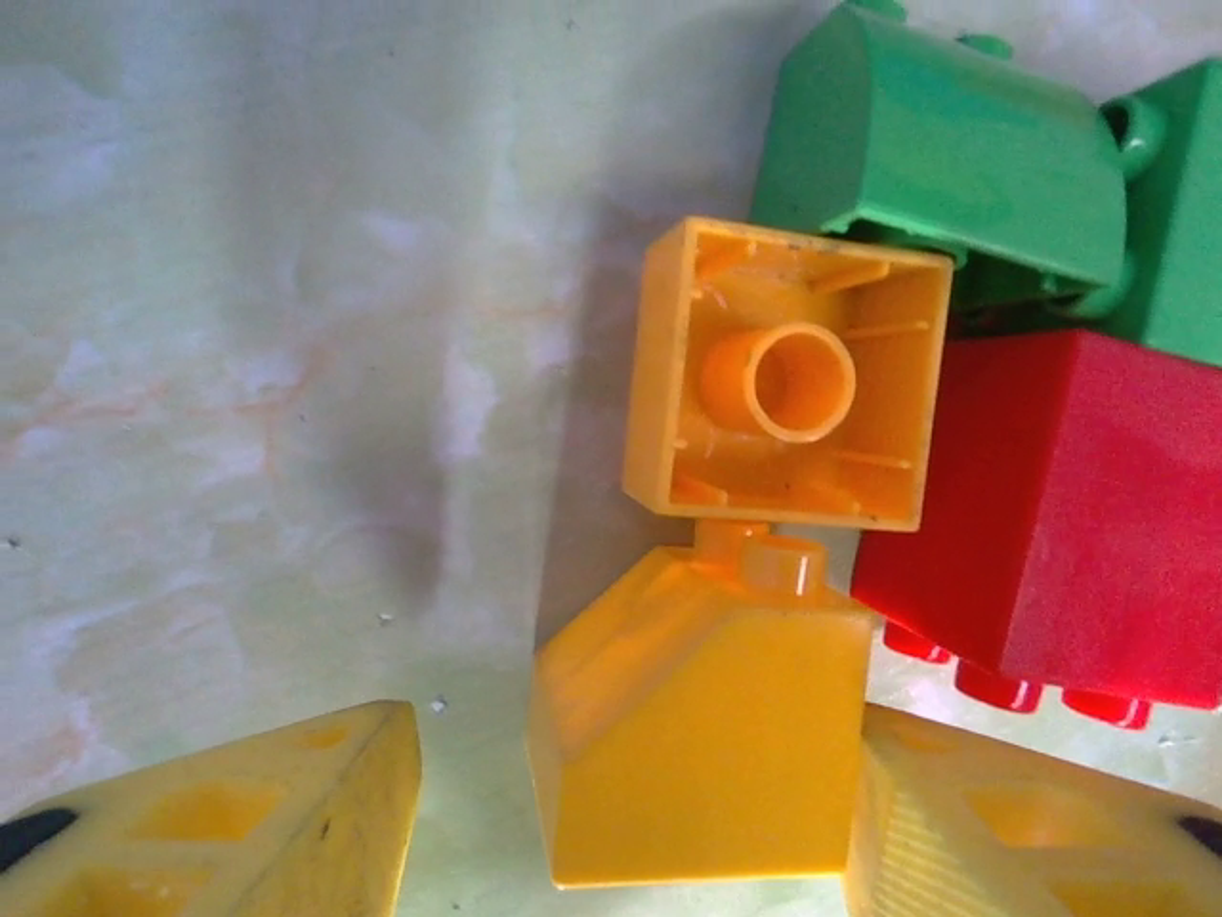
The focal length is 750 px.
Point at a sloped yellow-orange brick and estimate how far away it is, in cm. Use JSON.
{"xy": [697, 734], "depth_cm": 7.7}
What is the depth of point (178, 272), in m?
0.089
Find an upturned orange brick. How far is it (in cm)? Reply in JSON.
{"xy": [795, 373], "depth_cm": 9.2}
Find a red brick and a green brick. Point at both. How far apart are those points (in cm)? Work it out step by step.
Red brick: pixel (1070, 516), depth ≈ 8.1 cm
Green brick: pixel (938, 163), depth ≈ 7.5 cm
Gap across the image ≈ 4.0 cm
Depth gap = 8.1 − 7.5 = 0.6 cm
Straight-line distance = √(gap across the image² + depth gap²) = √(4.0² + 0.6²) = 4.0 cm
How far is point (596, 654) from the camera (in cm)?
9.1
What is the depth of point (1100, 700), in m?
0.095
